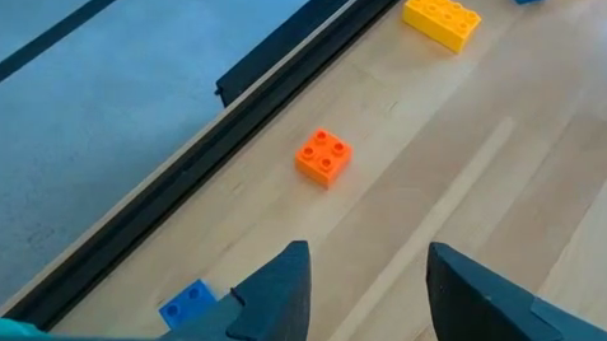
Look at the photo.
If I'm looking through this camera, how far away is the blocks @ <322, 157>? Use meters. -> 0.313 m
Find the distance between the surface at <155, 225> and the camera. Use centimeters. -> 31.0 cm
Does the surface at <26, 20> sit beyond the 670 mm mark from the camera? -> Yes
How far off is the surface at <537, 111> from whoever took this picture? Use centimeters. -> 34.7 cm
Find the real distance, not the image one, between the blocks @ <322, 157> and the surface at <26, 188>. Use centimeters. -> 129.1 cm
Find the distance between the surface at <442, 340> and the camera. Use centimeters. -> 9.0 cm
